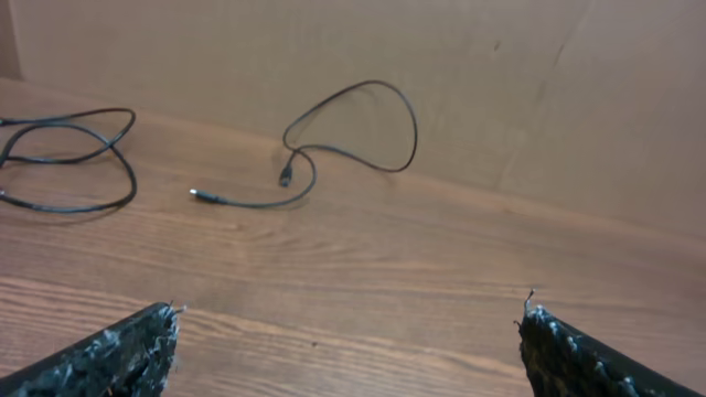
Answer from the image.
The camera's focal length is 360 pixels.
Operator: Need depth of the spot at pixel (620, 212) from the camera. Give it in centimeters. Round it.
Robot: 68 centimeters or so.
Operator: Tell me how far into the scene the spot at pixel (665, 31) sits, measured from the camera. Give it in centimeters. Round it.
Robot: Somewhere near 53 centimeters.
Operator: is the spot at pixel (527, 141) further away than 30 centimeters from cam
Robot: yes
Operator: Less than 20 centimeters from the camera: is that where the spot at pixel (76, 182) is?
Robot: no
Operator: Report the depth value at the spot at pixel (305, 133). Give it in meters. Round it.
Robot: It's roughly 0.61 meters from the lens.
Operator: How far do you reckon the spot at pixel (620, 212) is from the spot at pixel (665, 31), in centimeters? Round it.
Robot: It's about 32 centimeters.
